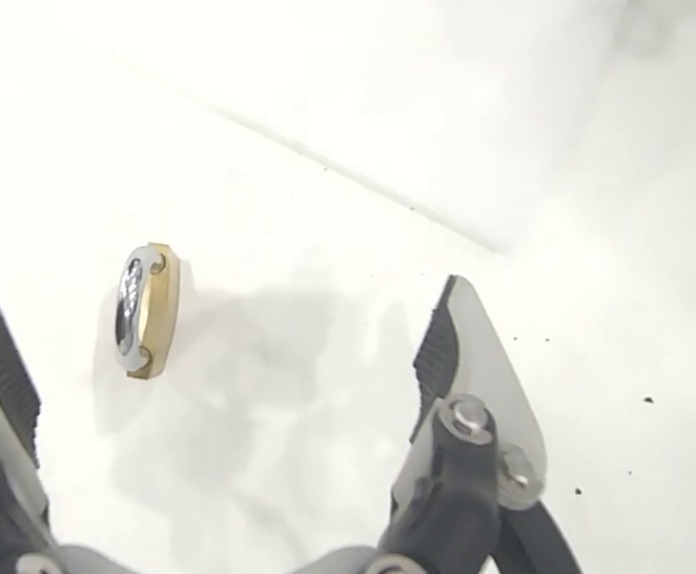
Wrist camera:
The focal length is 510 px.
farther from camera: the thin white sheet at x=411, y=26 or the brass padlock at x=143, y=322? Return JSON.
Answer: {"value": "thin white sheet"}
The spot at pixel x=687, y=119 is how far from the camera (cm)? Return JSON.
Answer: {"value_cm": 23.4}
what is distance of the spot at pixel x=174, y=294 to the camera
[cm] Return JSON.
Answer: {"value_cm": 17.4}
how far away is the thin white sheet at x=411, y=26 from the brass padlock at x=143, y=322
[cm] Return JSON.
Answer: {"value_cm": 16.2}
Looking at this photo, what's the depth of the spot at pixel x=380, y=186 (cm)? Return JSON.
Answer: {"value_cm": 20.4}
